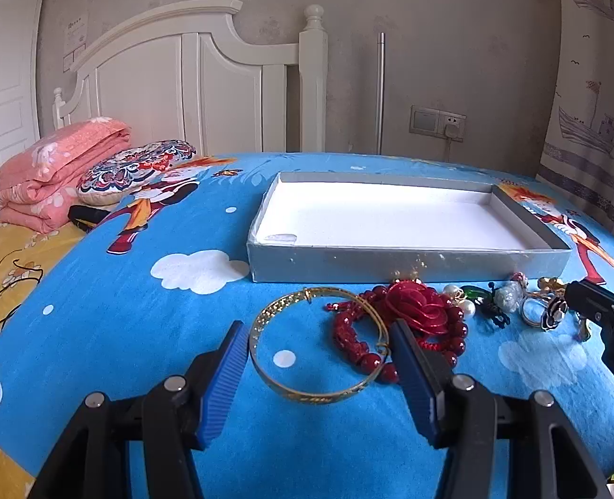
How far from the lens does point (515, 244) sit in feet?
0.84

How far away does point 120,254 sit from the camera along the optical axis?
24.9 centimetres

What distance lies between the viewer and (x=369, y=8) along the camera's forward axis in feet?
2.09

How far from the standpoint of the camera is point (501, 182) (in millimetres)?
461

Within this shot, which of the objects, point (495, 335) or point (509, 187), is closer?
point (495, 335)

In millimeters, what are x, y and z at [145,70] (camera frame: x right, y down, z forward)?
(-640, -697, 855)

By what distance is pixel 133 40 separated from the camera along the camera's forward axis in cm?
78.9

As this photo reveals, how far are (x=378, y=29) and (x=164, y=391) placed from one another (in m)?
0.95

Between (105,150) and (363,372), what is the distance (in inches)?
46.83

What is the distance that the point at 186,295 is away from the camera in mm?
201

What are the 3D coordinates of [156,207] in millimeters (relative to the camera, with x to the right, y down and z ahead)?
(-198, -56, 345)

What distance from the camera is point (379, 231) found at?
0.27 meters

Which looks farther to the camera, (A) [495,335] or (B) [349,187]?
(B) [349,187]

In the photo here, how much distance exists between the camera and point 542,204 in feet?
1.25

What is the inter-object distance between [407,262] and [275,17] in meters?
0.93

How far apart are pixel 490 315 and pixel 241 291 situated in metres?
0.18

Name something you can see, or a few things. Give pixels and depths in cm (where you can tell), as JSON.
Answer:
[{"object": "white headboard", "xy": [188, 80], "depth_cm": 84.8}, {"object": "white floor", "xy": [395, 219], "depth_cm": 29.4}, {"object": "curtain", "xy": [604, 109]}, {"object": "red rose", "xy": [414, 312], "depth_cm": 15.5}, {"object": "gold bangle", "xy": [272, 380]}, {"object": "patterned pillow", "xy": [136, 171], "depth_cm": 60.3}]

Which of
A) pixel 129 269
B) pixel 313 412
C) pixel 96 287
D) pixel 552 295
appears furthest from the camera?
pixel 129 269
